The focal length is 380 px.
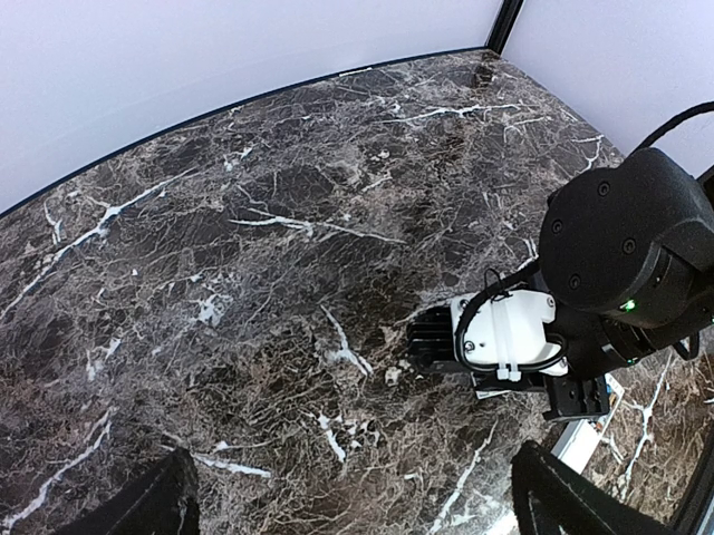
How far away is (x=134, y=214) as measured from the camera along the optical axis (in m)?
0.344

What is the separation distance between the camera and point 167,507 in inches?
2.91

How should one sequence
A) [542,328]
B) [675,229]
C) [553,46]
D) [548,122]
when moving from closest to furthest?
[675,229]
[542,328]
[548,122]
[553,46]

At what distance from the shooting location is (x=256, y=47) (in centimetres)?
42.9

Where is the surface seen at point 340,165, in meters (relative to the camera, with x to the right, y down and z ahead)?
(-0.008, -0.114, 0.413)

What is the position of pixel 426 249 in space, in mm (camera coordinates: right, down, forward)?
(77, -19, 369)

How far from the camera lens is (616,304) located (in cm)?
11.4

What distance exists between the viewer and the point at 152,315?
0.294 m

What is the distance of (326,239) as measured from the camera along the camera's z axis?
359 mm

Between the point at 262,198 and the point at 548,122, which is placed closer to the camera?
the point at 262,198

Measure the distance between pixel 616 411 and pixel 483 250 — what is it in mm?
222

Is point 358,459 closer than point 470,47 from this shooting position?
Yes

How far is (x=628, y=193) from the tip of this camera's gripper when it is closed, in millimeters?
131

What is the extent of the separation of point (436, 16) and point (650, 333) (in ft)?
2.089

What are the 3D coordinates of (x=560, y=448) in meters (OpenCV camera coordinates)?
(0.178, 0.150, 0.262)

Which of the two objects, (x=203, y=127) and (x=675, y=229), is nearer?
(x=675, y=229)

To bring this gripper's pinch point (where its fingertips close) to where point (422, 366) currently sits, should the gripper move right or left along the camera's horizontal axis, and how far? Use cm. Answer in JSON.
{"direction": "right", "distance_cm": 3.9}

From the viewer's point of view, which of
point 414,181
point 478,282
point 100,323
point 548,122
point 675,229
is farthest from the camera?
point 548,122

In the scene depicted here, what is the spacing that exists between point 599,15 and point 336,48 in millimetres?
520

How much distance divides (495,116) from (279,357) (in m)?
0.471

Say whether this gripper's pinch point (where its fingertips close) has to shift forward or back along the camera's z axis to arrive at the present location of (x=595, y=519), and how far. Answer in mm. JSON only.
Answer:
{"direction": "back", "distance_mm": 40}

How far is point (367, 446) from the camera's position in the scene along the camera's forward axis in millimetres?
266

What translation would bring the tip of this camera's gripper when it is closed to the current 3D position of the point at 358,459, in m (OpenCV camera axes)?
(0.006, 0.087, 0.167)

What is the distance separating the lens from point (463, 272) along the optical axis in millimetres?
360

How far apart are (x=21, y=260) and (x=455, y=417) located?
444 mm

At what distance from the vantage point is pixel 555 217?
0.146m

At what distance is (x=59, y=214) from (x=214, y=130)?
0.206 metres
